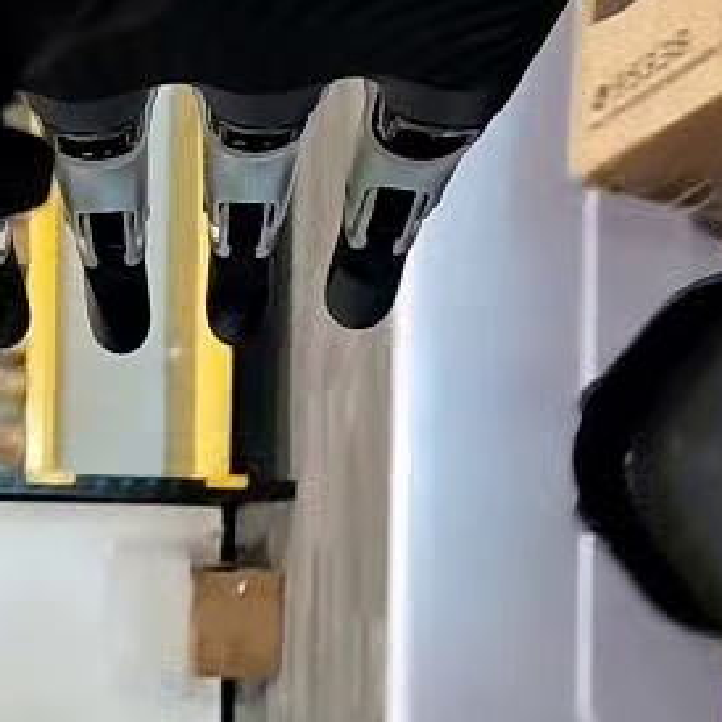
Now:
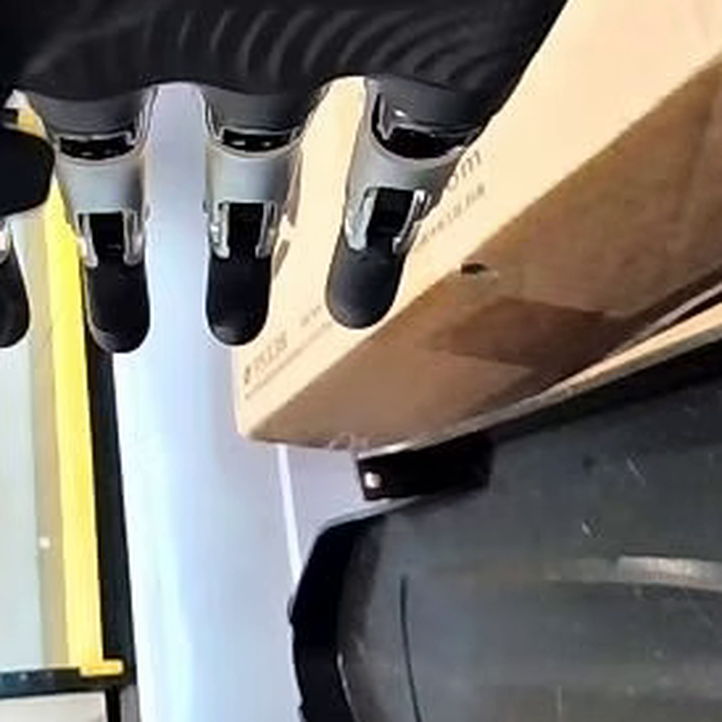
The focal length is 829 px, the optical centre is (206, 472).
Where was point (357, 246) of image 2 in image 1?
on the gripper
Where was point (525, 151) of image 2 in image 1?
out of view
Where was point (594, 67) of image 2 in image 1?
out of view
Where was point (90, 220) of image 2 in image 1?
on the gripper
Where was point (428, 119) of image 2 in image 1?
on the gripper
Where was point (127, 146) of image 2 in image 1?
on the gripper
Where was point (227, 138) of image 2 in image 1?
on the gripper
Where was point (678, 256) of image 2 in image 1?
out of view
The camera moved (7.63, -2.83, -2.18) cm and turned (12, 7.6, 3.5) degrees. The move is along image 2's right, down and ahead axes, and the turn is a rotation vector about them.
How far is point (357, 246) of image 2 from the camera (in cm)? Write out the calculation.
Same point in image 1: it moves with the camera, so can't triangulate
Depth: about 15.2 cm
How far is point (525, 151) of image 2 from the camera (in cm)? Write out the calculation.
Same point in image 1: out of view, so can't triangulate
Depth: about 22.9 cm
